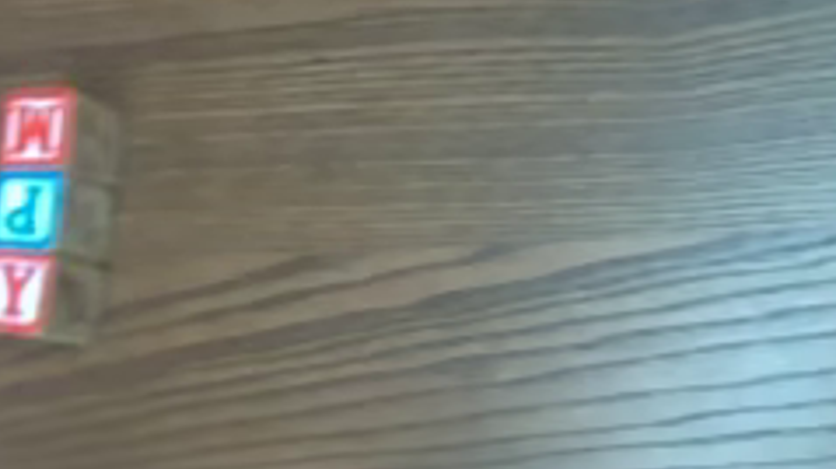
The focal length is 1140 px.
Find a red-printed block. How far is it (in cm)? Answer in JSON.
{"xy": [40, 299], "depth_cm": 41.1}
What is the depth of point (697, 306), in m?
0.377
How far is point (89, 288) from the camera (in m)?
0.433
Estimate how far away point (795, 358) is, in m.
0.367
